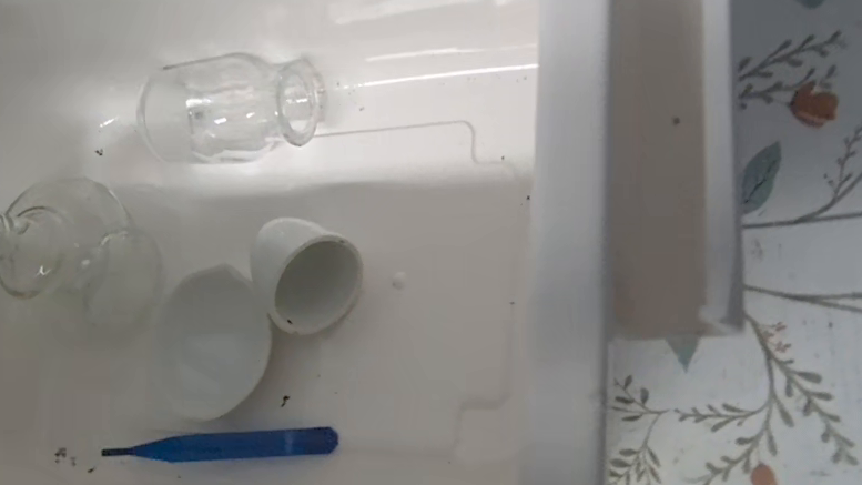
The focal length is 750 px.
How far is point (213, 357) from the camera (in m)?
0.332
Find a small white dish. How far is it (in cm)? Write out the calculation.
Location: (211, 322)
Endpoints: (213, 268), (213, 417)
Apparent span = 417 − 268 = 149 px
Physical span ≈ 6.3 cm
Depth = focal length × physical span ÷ apparent span = 750 × 6.3 ÷ 149 = 31.7 cm
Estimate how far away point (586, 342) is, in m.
0.122
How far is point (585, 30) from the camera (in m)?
0.135
